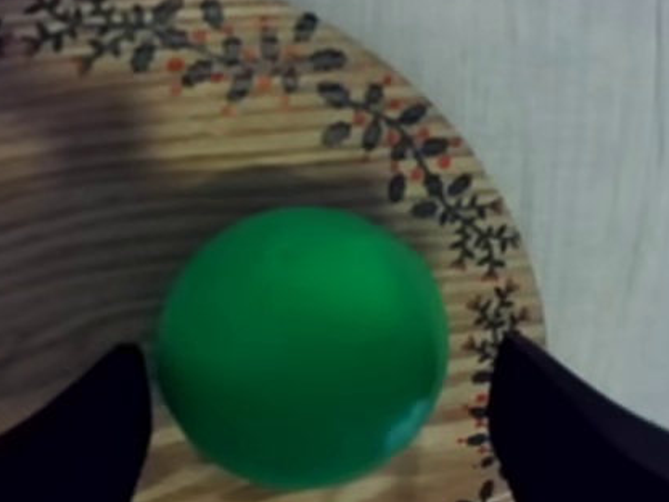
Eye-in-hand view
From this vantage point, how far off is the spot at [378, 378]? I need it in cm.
About 13.3 centimetres from the camera.
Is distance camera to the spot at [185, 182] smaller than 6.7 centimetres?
Nope.
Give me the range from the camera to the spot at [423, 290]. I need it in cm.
The depth is 13.8 centimetres.
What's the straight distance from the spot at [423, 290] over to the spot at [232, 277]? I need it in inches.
Just about 1.7 inches.
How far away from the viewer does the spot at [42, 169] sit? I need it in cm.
Approximately 14.8 centimetres.
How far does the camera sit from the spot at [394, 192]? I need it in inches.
Roughly 7.2 inches from the viewpoint.
